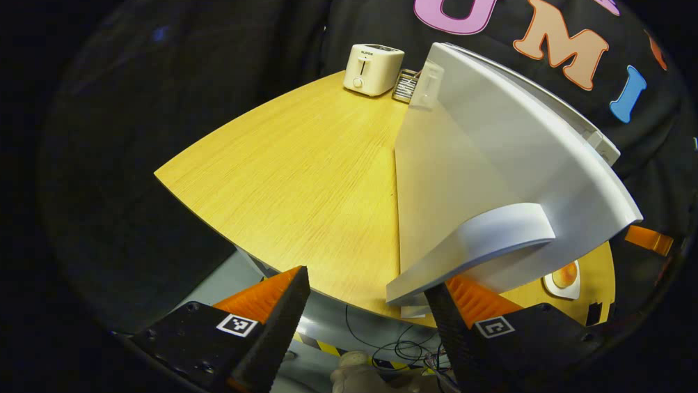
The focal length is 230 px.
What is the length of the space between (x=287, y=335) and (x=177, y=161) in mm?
383

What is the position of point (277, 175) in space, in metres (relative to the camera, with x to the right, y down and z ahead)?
(-0.112, -0.035, 0.332)

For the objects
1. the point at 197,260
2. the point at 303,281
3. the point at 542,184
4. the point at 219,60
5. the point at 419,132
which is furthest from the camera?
the point at 197,260

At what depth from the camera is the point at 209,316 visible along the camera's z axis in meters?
0.070

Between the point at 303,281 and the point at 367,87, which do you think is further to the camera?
the point at 367,87

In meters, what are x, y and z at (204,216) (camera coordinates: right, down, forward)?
(-0.200, 0.035, 0.259)

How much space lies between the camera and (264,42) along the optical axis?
0.472m

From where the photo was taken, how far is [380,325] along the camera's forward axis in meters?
0.824

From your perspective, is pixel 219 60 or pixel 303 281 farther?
pixel 219 60

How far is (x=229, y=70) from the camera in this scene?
45.1cm

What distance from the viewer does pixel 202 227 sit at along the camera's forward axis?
68.5cm

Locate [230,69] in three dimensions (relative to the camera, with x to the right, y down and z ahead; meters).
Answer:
(-0.336, -0.381, 0.451)

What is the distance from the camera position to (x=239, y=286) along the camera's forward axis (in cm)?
86.2

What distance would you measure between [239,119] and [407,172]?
1.219 ft

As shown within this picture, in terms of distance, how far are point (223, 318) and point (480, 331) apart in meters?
0.105

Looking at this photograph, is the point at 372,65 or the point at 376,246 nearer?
the point at 376,246

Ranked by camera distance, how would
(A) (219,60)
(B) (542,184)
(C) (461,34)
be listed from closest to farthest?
(B) (542,184), (A) (219,60), (C) (461,34)

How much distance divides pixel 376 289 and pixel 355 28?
0.921 m

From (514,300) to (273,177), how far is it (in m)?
0.428

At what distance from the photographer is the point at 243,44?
16.62 inches

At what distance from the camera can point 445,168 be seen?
0.187 metres

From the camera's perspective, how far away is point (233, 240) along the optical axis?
0.246 meters

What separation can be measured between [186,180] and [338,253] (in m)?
0.271
